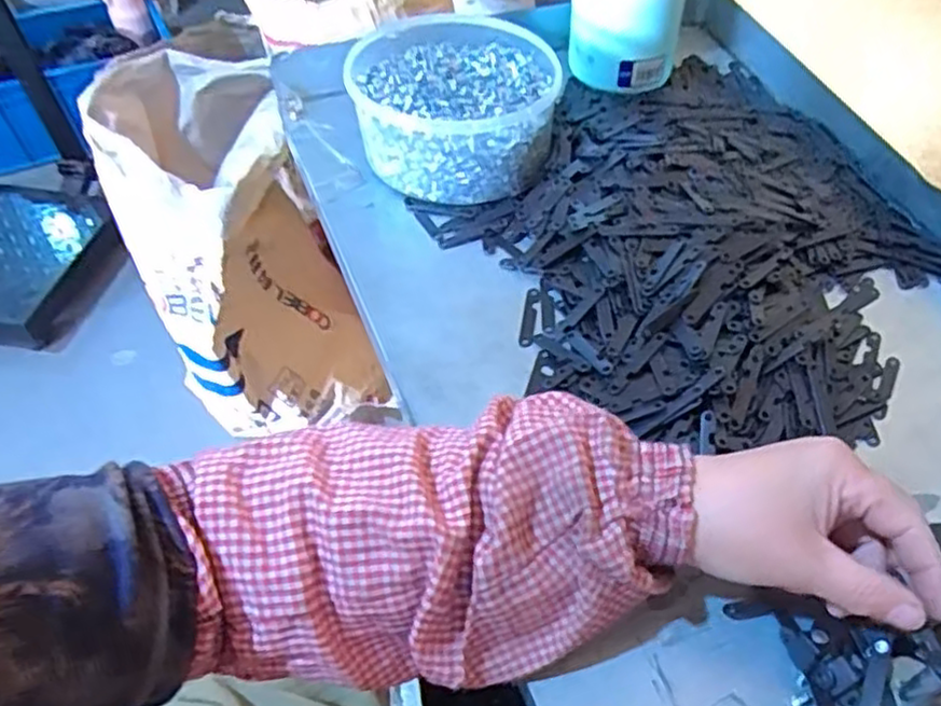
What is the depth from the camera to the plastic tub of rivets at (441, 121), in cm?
57.0
